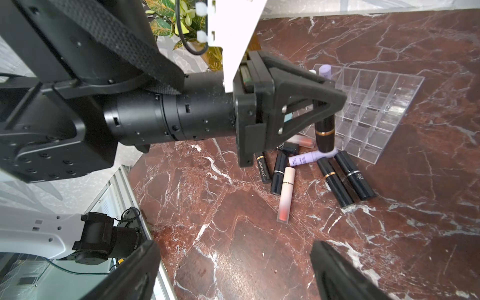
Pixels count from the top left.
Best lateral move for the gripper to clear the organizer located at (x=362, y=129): left.
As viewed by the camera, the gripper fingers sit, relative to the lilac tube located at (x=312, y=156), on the left.
